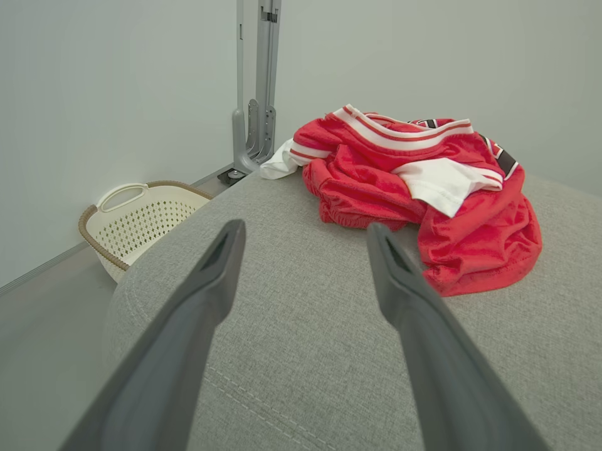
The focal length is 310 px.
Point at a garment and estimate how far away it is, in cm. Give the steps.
Position in the image: (395, 173)
Opposite edges: (315, 120), (536, 258)
Size in pixels = sqrt((536 - 315)^2 + (258 - 120)^2) = 261 px
Real size: about 22.8 cm
Distance from the camera = focal length * real size / size in pixels = 310 * 22.8 / 261 = 27.1 cm
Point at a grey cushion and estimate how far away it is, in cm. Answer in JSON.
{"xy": [585, 332], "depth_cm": 21.3}
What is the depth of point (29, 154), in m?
0.48
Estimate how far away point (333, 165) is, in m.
0.29
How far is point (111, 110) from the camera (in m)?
0.56
